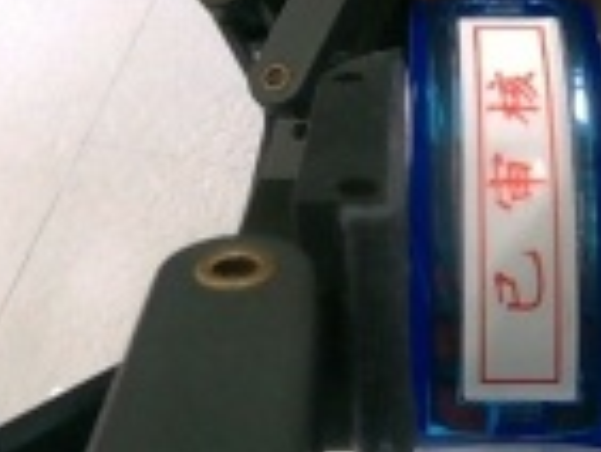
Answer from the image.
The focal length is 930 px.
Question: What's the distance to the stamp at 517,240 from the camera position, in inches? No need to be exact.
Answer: 4 inches

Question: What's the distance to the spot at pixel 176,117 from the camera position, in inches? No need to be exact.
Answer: 15 inches

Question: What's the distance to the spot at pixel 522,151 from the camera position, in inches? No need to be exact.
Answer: 4 inches

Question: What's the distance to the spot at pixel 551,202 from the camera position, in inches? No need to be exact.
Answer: 4 inches

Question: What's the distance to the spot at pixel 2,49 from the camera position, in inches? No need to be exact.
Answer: 15 inches

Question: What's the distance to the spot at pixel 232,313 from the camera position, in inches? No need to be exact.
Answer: 3 inches

